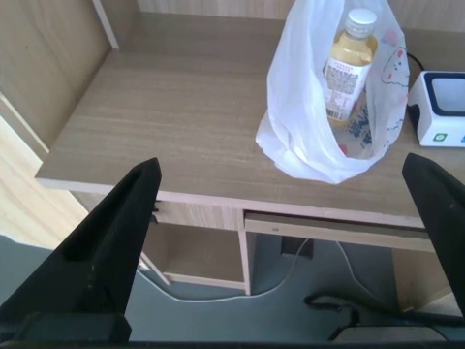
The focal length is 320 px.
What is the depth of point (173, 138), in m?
0.506
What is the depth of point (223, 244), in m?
1.025
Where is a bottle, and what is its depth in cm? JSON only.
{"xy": [349, 64], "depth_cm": 43.0}
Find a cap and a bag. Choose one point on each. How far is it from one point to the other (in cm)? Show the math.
Cap: pixel (361, 19), depth ≈ 39.5 cm
Bag: pixel (314, 154), depth ≈ 39.5 cm
Difference across the image ≈ 18.0 cm
Depth difference = 39.5 - 39.5 = 0.0 cm
Distance = sqrt(difference across the image^2 + depth difference^2) = sqrt(18.0^2 + 0.0^2) = 18.0 cm
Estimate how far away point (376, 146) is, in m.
0.440
